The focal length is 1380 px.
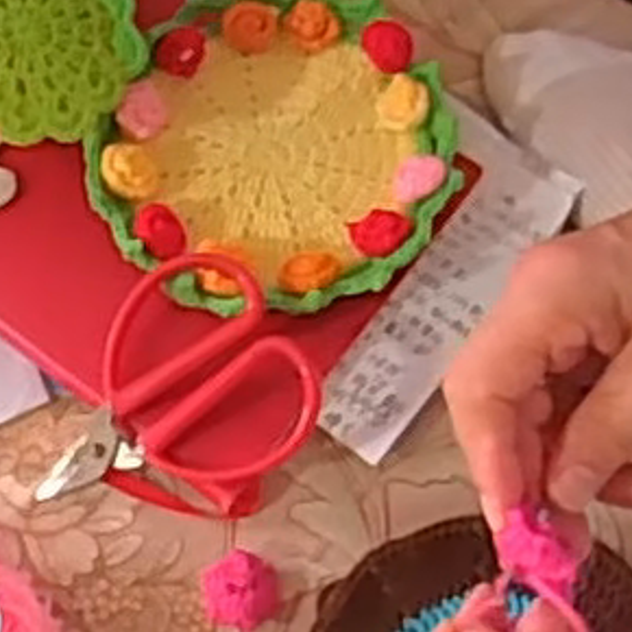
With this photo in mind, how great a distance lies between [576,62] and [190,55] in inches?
6.77

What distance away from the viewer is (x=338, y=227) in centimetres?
55.9

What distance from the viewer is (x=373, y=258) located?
1.782 ft

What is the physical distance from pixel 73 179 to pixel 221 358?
101 mm

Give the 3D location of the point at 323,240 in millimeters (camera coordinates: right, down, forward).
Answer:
(3, -31, 557)

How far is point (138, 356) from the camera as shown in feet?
1.735

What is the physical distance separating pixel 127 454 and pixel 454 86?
226 millimetres

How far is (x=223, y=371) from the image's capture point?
0.520m

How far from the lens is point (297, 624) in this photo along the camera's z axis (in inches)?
20.38

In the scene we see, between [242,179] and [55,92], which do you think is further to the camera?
[242,179]

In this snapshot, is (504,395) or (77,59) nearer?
(504,395)

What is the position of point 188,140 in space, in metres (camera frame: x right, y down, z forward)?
(-0.053, -0.073, 0.570)

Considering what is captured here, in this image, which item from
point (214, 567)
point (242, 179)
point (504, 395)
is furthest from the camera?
point (242, 179)

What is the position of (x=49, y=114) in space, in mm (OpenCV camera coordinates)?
(-101, -76, 515)

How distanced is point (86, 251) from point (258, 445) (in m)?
0.104

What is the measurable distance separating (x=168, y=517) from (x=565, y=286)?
8.27 inches

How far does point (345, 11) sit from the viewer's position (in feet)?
1.933

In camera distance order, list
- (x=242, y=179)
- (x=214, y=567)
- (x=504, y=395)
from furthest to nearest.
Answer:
(x=242, y=179)
(x=214, y=567)
(x=504, y=395)

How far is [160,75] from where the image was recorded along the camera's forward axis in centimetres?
57.7

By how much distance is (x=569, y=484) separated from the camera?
403 mm

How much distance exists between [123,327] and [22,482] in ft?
0.233

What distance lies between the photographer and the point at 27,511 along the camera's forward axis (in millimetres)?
530
